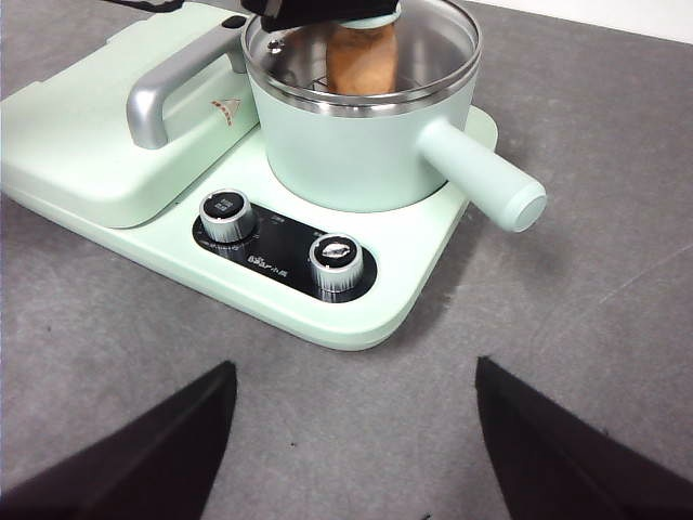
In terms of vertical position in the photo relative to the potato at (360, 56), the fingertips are further down.
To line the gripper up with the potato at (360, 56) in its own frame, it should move 0.3 centimeters right and 7.9 centimeters up.
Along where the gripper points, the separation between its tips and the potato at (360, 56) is 24.2 centimeters.
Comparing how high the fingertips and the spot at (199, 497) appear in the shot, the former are higher.
